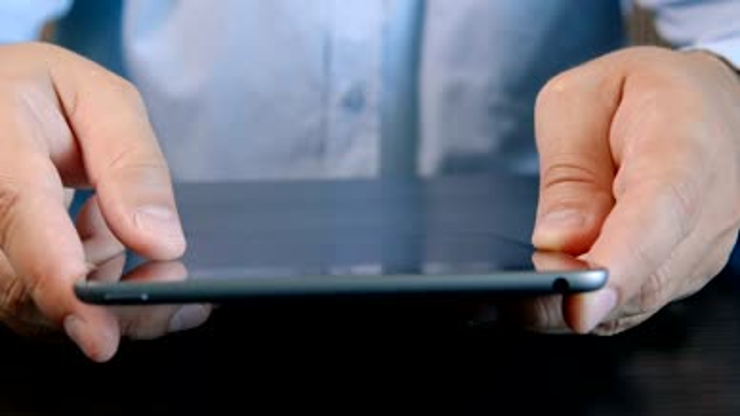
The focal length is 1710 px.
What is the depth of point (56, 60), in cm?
59.3
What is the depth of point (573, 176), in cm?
56.2
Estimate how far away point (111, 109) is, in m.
0.561
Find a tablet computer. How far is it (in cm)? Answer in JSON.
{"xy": [349, 245], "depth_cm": 54.4}
